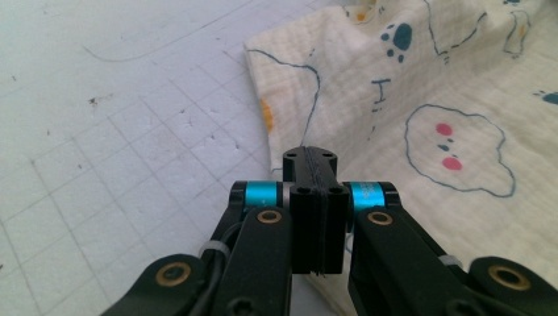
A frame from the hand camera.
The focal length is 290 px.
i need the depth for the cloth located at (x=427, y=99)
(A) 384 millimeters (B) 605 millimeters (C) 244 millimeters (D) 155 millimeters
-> D
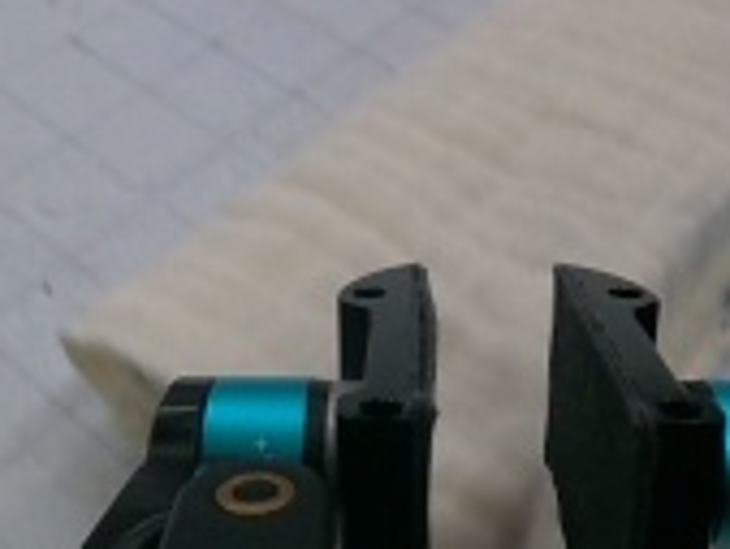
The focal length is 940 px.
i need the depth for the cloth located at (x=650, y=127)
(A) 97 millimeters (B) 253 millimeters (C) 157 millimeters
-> C
